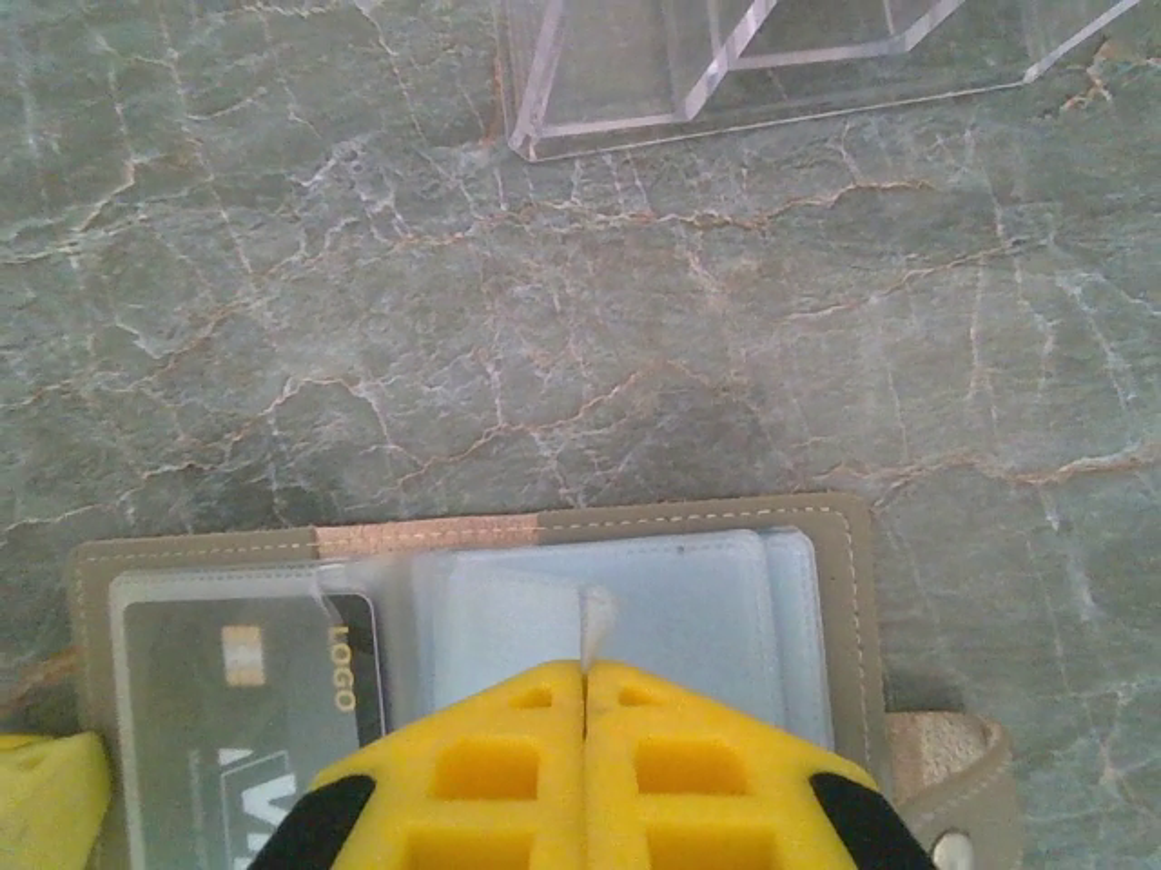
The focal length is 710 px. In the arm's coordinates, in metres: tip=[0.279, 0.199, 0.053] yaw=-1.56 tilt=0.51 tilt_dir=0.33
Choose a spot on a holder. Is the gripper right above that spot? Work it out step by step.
Holder: pixel (844, 546)
Spot straight below the gripper: (625, 625)
Offset right in the picture: about 0.040 m
Offset up in the picture: about 0.015 m
Picture right, in the arm's axes = (cos(yaw), sin(yaw)) = (cos(-1.56), sin(-1.56)) = (0.011, -1.000)
Picture up, in the arm's axes = (-sin(yaw), cos(yaw)) = (1.000, 0.011)
Move = offset right * picture right + offset up * picture up = 0.040 * (0.011, -1.000) + 0.015 * (1.000, 0.011) = (0.015, -0.040) m
Goal = tip + move = (0.279, 0.199) + (0.015, -0.040) = (0.294, 0.159) m
Length of the move = sqrt(0.015^2 + (-0.040)^2) = 0.043 m
Lined up (within 0.02 m)? 0.043 >= 0.02, so no
